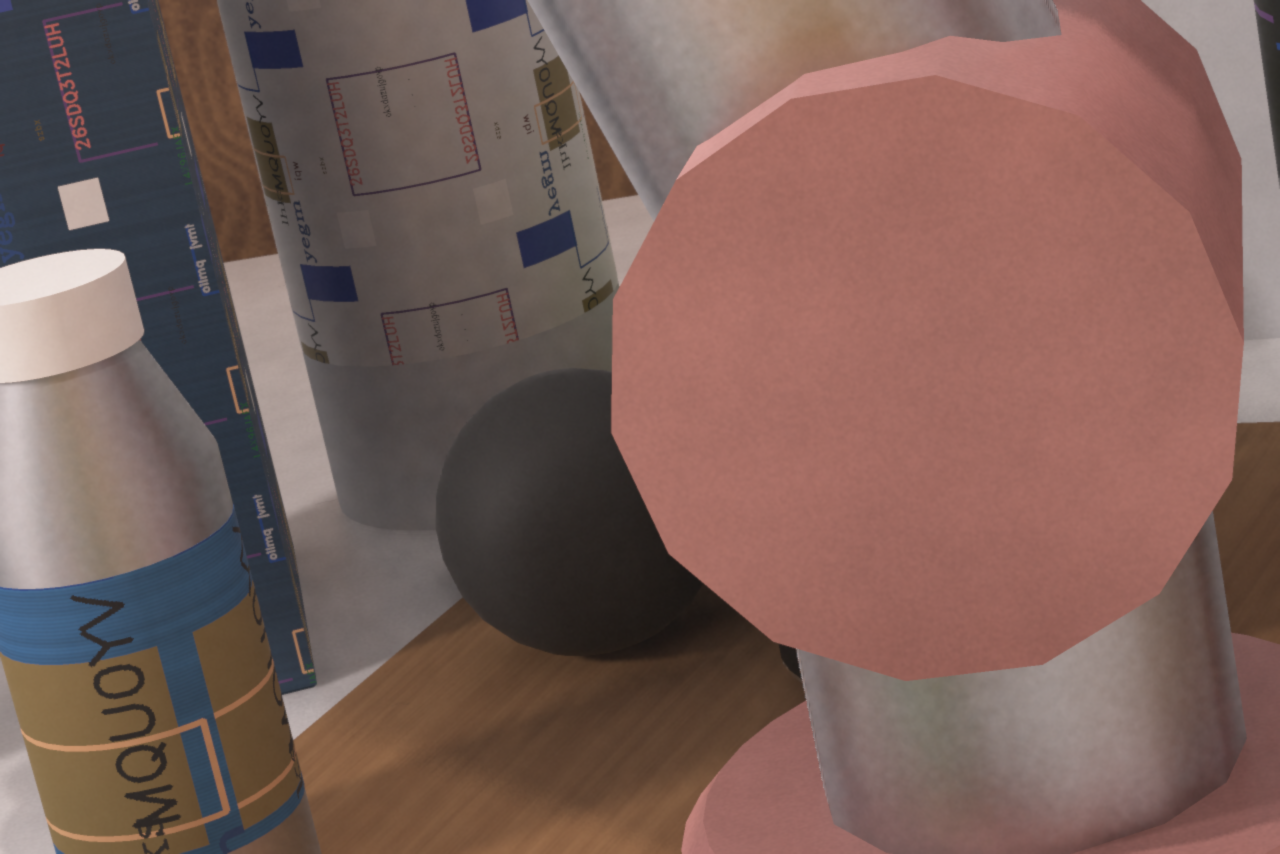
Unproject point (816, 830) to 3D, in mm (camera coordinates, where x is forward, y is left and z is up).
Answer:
(446, -25, -58)

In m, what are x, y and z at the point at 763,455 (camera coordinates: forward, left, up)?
(0.398, -0.016, -0.004)

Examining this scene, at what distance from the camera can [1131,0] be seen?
1.482 feet

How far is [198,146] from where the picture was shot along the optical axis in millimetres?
1054

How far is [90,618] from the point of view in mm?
512

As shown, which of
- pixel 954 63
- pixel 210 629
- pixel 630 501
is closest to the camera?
pixel 954 63

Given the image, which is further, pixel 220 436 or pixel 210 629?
pixel 220 436

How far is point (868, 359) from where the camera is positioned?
0.39 metres

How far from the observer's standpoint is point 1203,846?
419mm

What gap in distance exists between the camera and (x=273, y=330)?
0.91m

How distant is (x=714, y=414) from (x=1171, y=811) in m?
0.09

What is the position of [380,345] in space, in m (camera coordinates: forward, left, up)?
(0.700, 0.058, 0.018)

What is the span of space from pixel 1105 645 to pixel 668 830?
13.9 centimetres

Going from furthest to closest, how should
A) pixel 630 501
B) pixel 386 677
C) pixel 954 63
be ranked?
pixel 386 677 → pixel 630 501 → pixel 954 63

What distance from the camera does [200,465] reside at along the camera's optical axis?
519 mm

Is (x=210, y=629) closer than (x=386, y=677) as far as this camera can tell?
Yes

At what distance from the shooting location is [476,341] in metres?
0.70

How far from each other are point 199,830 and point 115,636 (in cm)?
3.8

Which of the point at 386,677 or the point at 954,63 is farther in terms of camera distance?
the point at 386,677

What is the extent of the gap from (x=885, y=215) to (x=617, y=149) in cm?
5.1

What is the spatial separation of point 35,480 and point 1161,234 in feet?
0.69

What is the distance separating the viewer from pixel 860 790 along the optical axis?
0.44m
